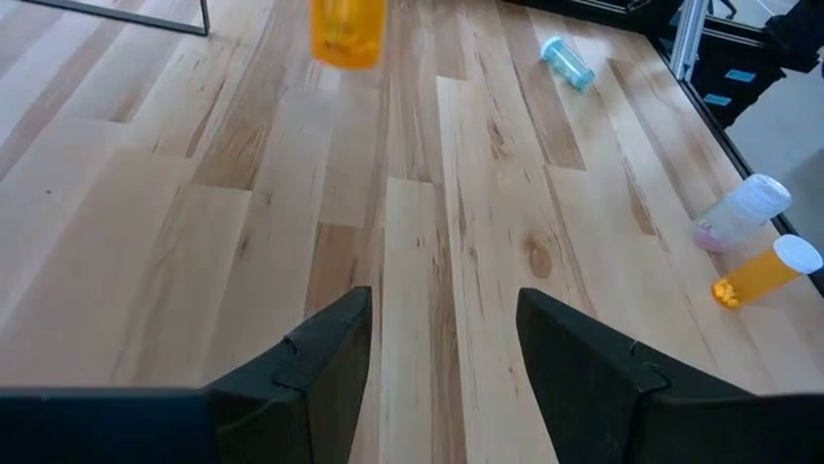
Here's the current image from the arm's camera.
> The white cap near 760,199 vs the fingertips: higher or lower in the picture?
higher
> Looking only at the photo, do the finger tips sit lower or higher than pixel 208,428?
higher
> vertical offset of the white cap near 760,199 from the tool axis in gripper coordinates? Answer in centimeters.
down: 2.2
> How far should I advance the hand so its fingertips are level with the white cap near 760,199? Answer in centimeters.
19.4
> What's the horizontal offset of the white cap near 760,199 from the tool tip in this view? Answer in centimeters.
right: 23.9
